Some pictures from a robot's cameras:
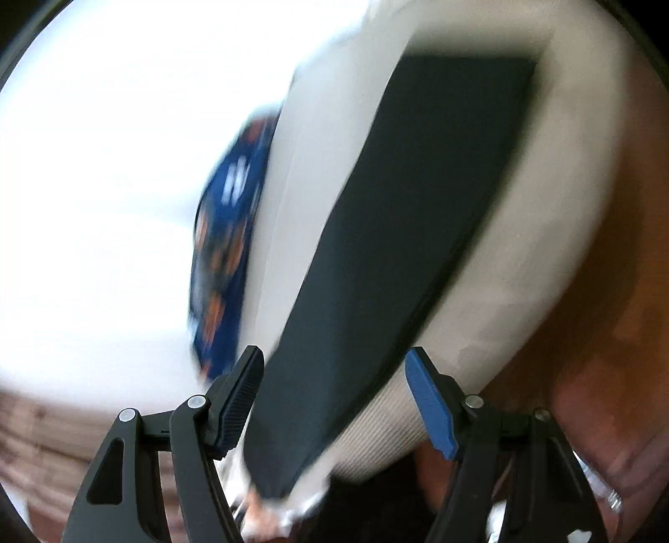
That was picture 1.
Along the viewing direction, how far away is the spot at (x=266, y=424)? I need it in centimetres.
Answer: 40.2
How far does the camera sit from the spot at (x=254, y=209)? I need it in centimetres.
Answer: 58.1
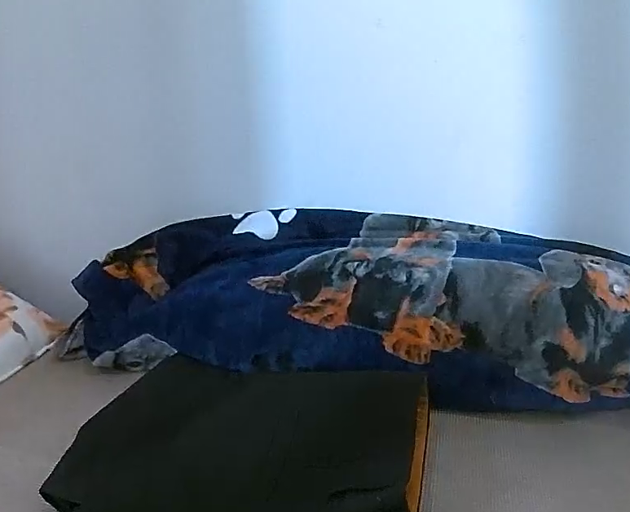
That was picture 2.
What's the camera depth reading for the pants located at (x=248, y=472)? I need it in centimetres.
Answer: 35.0
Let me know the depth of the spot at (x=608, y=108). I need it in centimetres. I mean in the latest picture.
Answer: 52.5
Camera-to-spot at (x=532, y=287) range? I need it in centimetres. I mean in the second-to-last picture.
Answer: 10.1
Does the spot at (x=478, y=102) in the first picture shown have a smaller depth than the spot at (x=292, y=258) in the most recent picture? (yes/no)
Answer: yes
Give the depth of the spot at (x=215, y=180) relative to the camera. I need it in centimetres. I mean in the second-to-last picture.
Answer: 57.0
